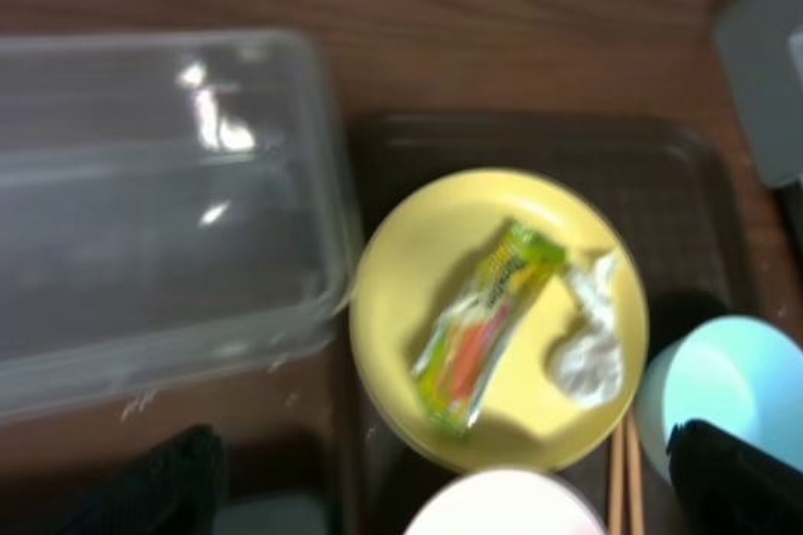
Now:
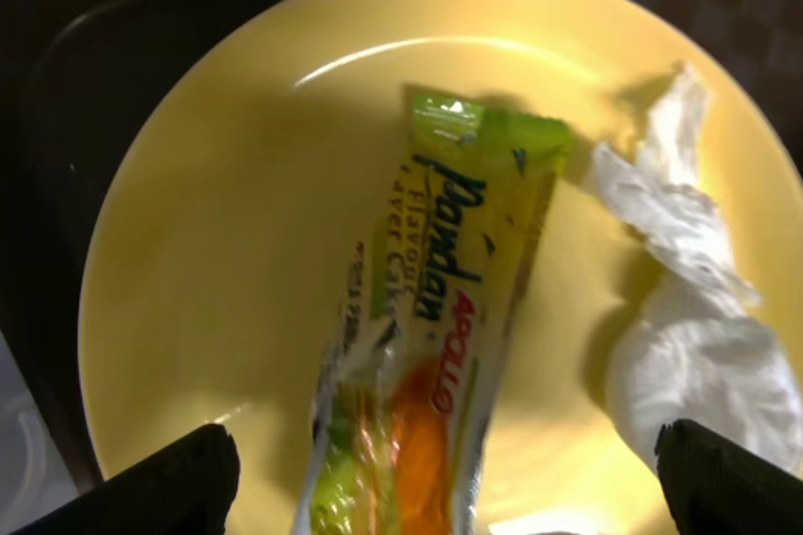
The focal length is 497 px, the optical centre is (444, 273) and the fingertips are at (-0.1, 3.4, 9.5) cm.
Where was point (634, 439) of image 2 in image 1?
[558, 382]
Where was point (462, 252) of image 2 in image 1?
[509, 285]
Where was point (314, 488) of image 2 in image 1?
[427, 353]
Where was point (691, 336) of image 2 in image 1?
[589, 342]
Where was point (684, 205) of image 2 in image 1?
[601, 297]
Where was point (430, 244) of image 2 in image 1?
[499, 279]
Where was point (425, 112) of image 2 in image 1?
[512, 228]
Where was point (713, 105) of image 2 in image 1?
[620, 268]
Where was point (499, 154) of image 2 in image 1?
[535, 253]
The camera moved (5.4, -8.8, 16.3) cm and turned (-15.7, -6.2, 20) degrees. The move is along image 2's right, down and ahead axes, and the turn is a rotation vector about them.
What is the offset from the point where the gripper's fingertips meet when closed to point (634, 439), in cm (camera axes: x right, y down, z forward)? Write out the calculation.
Same point in image 1: (558, 382)
Lens distortion: small
With the camera's turn undone = (558, 382) rotated by (15.7, 6.2, -20) degrees = (622, 192)
Disparity in y = 192 - 439 = -247 px
Pixels from centre = 192 - 273 = -81 px
Depth = (focal length * move down - pixels from centre * move ahead) / disparity = (497 * (-8.8) - (-81) * 16.3) / (-247) = (-4373.6 - (-1320.3)) / (-247) = -3053.3 / (-247) = 12.4 cm
Right of the camera = (x - centre x) * depth / focal length = (634 - 444) * 12.4 / 497 = 4.7 cm
Down from the camera = (y - centre y) * depth / focal length = (439 - 273) * 12.4 / 497 = 4.1 cm
Offset = (right, down, depth) - fingertips = (4.7, 4.1, 12.4) - (-0.1, 3.4, 9.5) = (4.8, 0.7, 2.9) cm
Between the fingers? no
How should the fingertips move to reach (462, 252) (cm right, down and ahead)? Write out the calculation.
Same point in image 1: (509, 285)
Lens distortion: small
With the camera's turn undone = (509, 285) rotated by (15.7, 6.2, -20) degrees = (543, 113)
Disparity in y = 113 - 252 = -139 px
Pixels from centre = 113 - 273 = -160 px
Depth = (focal length * move down - pixels from centre * move ahead) / disparity = (497 * (-8.8) - (-160) * 16.3) / (-139) = (-4373.6 - (-2608)) / (-139) = -1765.6 / (-139) = 12.7 cm
Right of the camera = (x - centre x) * depth / focal length = (462 - 444) * 12.7 / 497 = 0.5 cm
Down from the camera = (y - centre y) * depth / focal length = (252 - 273) * 12.7 / 497 = -0.5 cm
Offset = (right, down, depth) - fingertips = (0.5, -0.5, 12.7) - (-0.1, 3.4, 9.5) = (0.6, -3.9, 3.2) cm
Between the fingers? no
